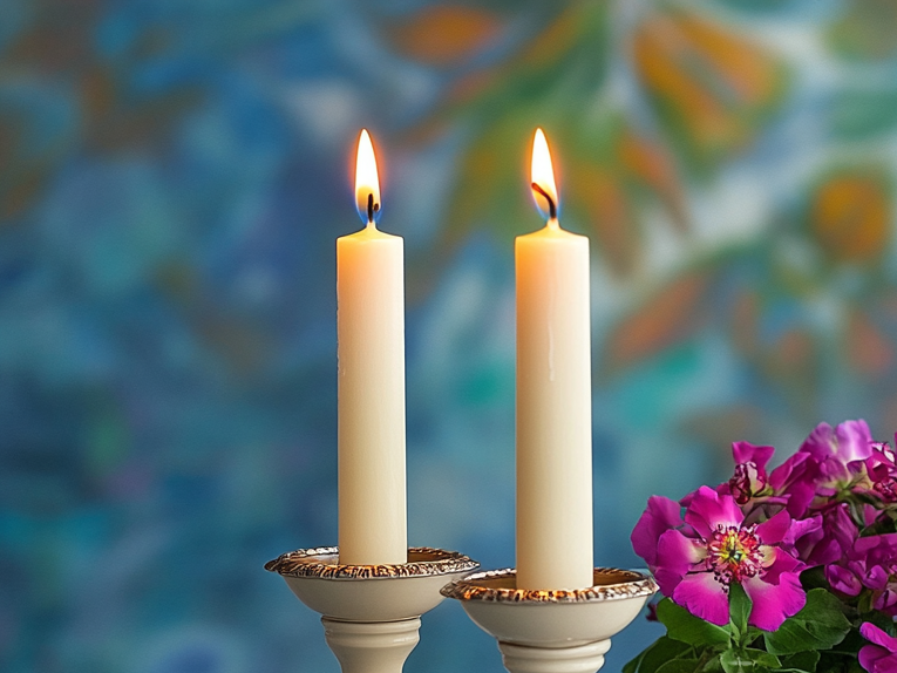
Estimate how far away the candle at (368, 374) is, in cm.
121.8
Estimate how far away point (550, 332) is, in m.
1.15
